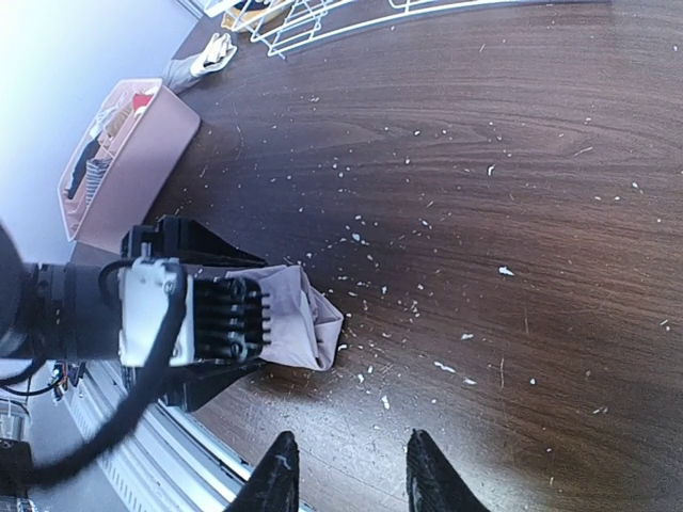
### Quick one: depth of the spot at 329,191? Give it in cm. Tell me briefly.
Looks like 28.1 cm.

### quick check: the spot at 470,476 or the spot at 317,420 closer to cam? Tell me briefly.
I'd say the spot at 470,476.

### how far away is the spot at 470,476 from the spot at 432,107
Give it in cm. Tell me briefly.
I get 25.2 cm.

### Tell me the distance from the viewpoint to the spot at 546,150. Give it in cm. Tell me briefly.
It's about 20.2 cm away.

### how far away is the spot at 605,294 from the camera in this shot
Give it in cm. Tell me briefly.
Approximately 16.0 cm.

### How much extra depth does the spot at 274,101 have over the spot at 432,107? Give it in cm. Tell me briefly.
Close to 10.9 cm.

